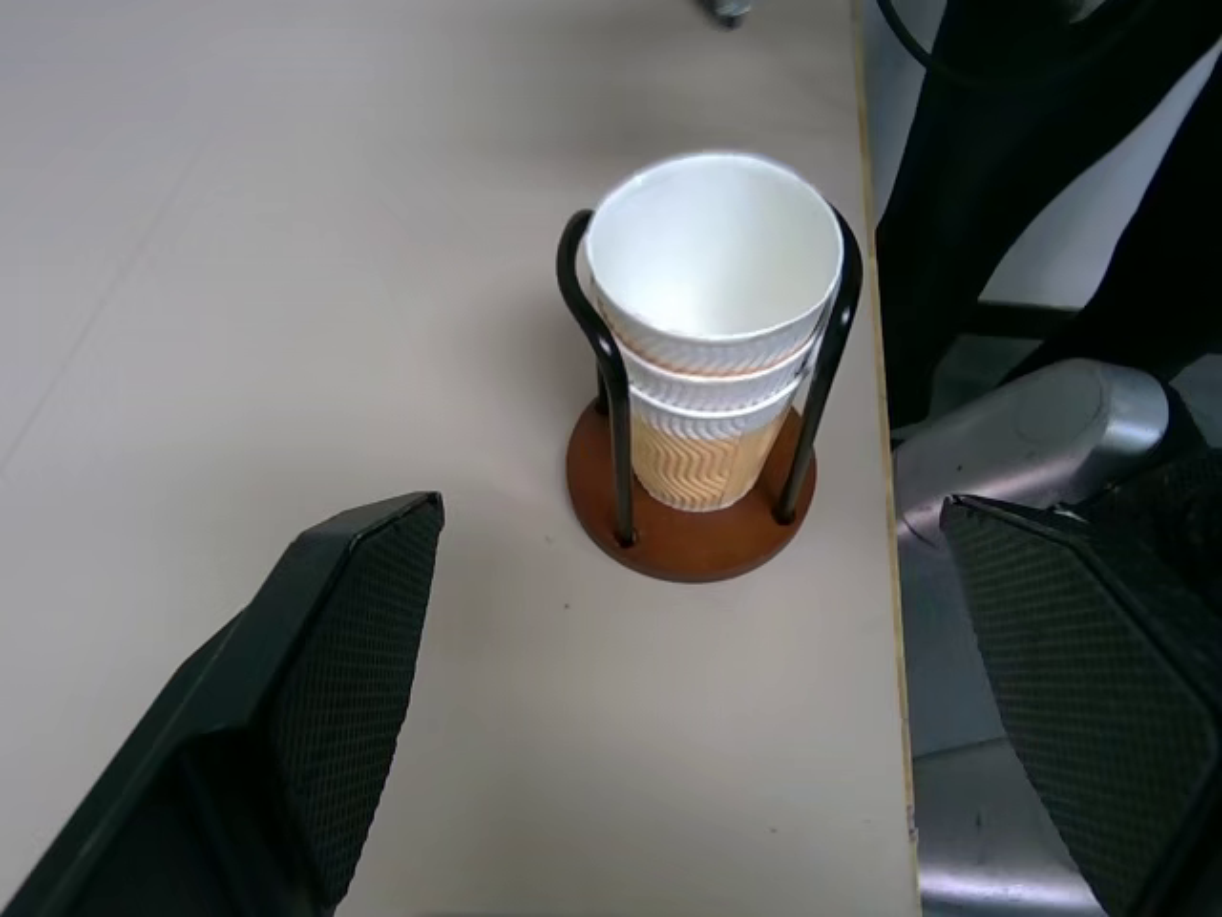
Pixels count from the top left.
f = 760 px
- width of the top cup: 71 millimetres
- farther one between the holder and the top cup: the holder
